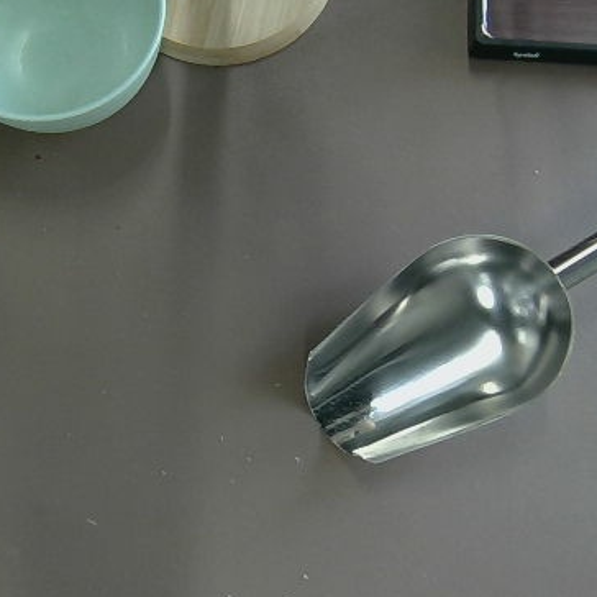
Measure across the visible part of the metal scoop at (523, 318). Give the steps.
Actual span ≈ 8.6 cm
Edge pixels: (469, 237), (558, 371)
Span in the image = √((558 - 469)² + (371 - 237)²) = 161 px
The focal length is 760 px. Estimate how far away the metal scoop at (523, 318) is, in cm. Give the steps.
Distance from the camera = focal length · actual span / span in the image = 760 · 8.6 / 161 = 40.6 cm
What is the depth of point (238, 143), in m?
0.460
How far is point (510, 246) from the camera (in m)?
0.410
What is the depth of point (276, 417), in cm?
43.1
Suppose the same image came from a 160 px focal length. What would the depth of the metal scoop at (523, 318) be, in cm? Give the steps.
Distance from the camera = focal length · actual span / span in the image = 160 · 8.6 / 161 = 8.5 cm
